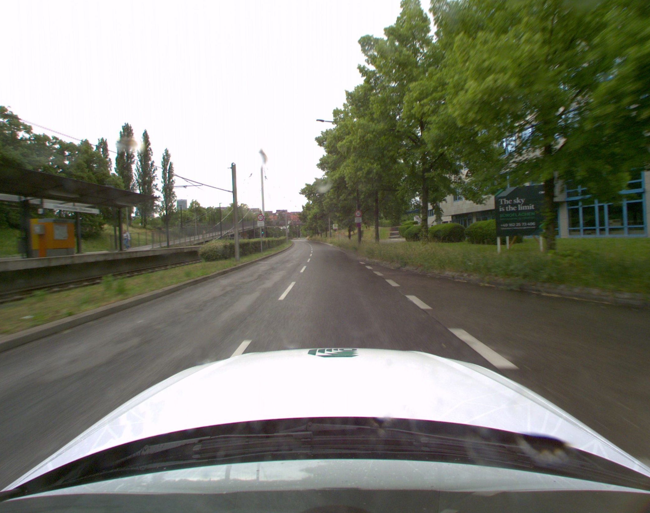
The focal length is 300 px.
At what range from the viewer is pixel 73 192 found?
48.2 feet

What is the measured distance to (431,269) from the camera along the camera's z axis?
12558 mm

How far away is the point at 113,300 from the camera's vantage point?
7.05 m

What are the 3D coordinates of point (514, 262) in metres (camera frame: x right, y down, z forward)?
(5.64, 0.16, 8.90)

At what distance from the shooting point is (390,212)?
100 feet

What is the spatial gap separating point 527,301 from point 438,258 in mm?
5185

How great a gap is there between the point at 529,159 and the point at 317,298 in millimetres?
10171

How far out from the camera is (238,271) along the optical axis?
46.6 ft

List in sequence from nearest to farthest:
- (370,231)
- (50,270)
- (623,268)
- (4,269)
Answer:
(623,268) → (4,269) → (50,270) → (370,231)

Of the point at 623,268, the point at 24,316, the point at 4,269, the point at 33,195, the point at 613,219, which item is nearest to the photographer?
the point at 24,316

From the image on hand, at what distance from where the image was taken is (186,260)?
82.2ft

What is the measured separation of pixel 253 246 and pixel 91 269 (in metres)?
14.3

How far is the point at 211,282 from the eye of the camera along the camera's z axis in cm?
1084

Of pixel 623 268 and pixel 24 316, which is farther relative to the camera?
pixel 623 268

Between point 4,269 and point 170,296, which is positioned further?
point 4,269

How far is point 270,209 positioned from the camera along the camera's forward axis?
25.7 m

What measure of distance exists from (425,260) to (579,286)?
20.4ft

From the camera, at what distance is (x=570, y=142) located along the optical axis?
7.47 m

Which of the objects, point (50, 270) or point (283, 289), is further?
point (50, 270)

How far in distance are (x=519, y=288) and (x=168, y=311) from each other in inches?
362

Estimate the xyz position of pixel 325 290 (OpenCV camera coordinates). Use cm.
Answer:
(3, 98, 891)

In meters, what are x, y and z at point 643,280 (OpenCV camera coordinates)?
(7.14, 0.52, 6.69)

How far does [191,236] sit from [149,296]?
25192mm
